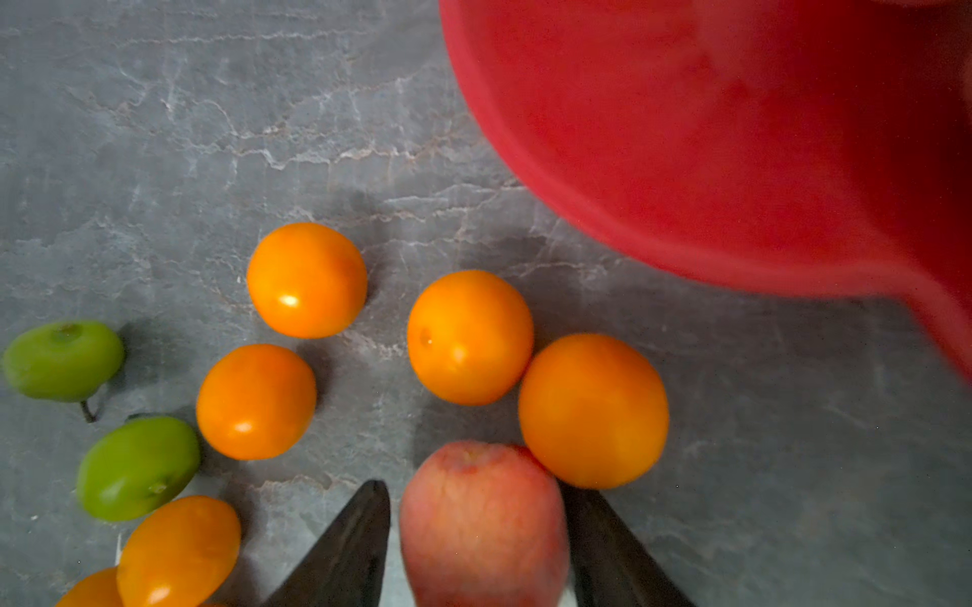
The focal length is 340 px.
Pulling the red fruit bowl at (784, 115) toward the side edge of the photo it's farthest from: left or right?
left
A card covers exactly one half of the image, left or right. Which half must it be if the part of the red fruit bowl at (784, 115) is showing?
left
